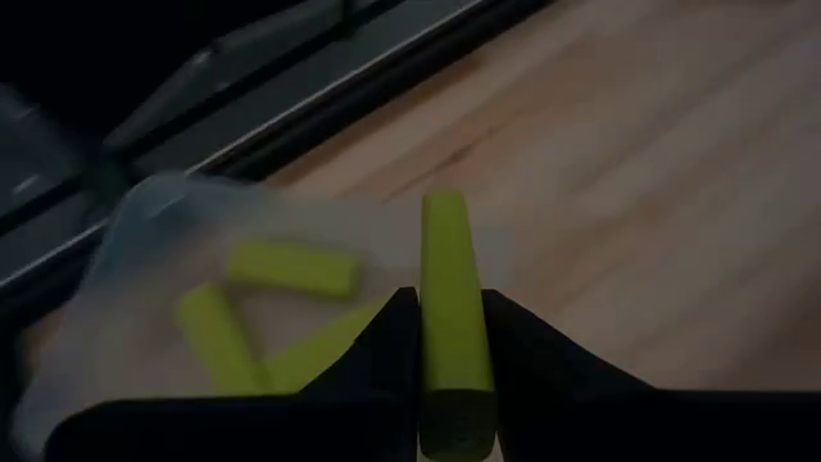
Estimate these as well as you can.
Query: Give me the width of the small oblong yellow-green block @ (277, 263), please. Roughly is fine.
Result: about 3 cm
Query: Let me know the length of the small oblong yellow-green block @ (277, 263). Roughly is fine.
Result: about 8 cm
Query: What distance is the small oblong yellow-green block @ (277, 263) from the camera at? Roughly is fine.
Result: about 24 cm
